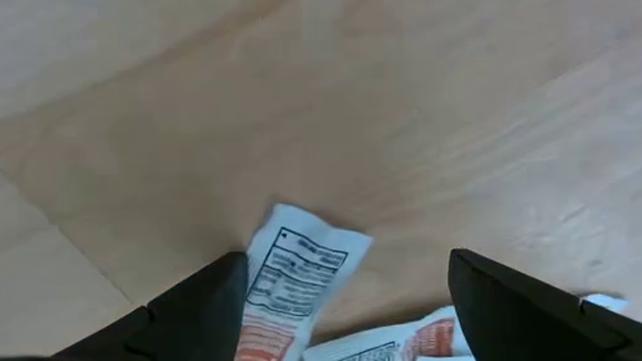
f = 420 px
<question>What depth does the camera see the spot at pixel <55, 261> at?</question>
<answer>9.4 centimeters.</answer>
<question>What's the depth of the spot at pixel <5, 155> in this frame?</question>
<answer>8.1 centimeters.</answer>
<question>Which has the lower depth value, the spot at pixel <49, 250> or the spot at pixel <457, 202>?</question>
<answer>The spot at pixel <49, 250>.</answer>
